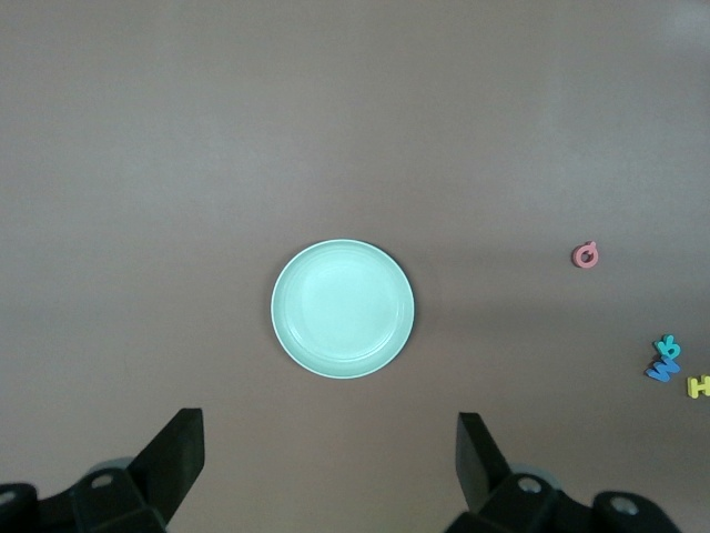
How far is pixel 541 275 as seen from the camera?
0.62m

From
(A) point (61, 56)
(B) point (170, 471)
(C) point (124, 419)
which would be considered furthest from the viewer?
(C) point (124, 419)

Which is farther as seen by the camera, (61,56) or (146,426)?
(146,426)

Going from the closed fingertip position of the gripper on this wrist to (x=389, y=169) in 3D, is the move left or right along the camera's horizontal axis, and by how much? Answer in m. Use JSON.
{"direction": "right", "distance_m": 0.054}

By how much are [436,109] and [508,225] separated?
191 mm

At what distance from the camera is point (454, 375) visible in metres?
0.64

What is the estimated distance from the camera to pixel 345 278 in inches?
24.20

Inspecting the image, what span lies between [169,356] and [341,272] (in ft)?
0.93

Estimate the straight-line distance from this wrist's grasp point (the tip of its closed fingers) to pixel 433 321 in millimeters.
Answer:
479

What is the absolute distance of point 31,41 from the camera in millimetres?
568

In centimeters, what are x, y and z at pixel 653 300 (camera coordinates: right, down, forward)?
(43.5, 4.3, 62.8)

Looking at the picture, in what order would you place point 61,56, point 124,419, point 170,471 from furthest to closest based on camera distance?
point 124,419 > point 61,56 > point 170,471

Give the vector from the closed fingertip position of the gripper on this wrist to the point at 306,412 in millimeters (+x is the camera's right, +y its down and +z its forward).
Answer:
(-68, 151, 483)

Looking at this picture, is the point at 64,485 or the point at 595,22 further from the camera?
the point at 64,485

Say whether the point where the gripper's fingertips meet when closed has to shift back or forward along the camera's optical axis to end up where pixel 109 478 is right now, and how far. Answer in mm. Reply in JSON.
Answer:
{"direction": "back", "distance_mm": 59}

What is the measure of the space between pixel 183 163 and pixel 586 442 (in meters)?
0.73

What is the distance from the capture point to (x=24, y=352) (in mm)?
629

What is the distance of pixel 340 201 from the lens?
60.3 cm

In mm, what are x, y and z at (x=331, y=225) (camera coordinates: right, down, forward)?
(-38, -64, 607)

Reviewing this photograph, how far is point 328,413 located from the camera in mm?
648

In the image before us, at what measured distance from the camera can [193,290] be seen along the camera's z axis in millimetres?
618

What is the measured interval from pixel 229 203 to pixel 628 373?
2.101 ft

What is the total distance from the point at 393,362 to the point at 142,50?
1.814 ft

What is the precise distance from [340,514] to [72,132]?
684 millimetres

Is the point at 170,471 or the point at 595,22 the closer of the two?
the point at 170,471

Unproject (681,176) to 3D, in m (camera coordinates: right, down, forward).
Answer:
(0.457, -0.134, 0.602)

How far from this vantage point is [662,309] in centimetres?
63.0
